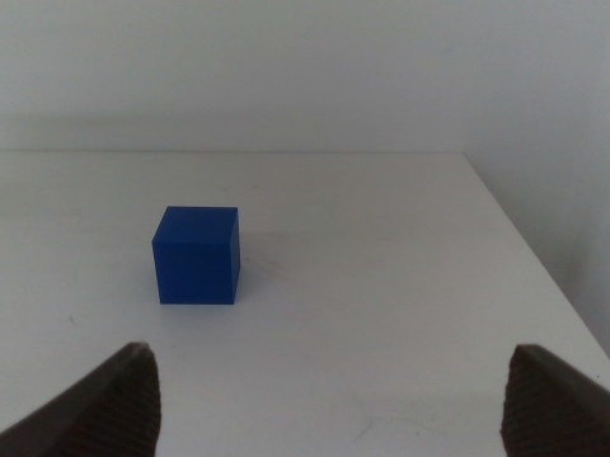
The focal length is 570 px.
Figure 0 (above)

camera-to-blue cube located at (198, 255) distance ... 38.5cm
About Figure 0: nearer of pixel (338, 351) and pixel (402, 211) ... pixel (338, 351)
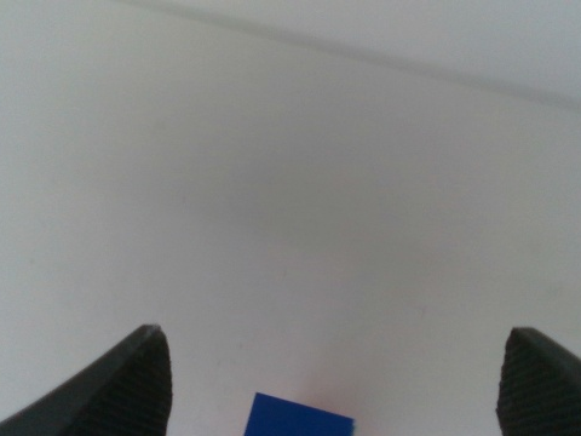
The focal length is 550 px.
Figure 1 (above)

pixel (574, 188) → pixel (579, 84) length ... 10.0cm
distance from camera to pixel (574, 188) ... 45.2cm
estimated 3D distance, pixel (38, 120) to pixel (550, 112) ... 45.3cm
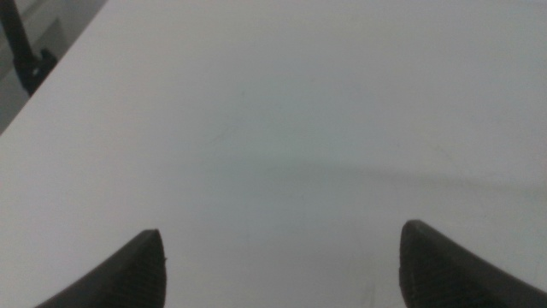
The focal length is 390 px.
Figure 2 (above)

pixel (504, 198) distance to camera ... 29.0cm
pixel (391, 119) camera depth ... 35.0cm
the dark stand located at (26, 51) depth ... 44.9cm
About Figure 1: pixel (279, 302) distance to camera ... 40.9cm
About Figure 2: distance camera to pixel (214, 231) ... 26.2cm
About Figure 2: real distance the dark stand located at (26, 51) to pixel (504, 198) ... 50.8cm
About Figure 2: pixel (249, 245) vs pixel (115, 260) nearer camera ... pixel (115, 260)
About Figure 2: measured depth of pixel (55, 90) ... 36.0cm
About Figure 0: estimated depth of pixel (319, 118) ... 64.6cm
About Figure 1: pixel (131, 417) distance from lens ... 9.7cm
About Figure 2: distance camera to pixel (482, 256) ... 25.9cm
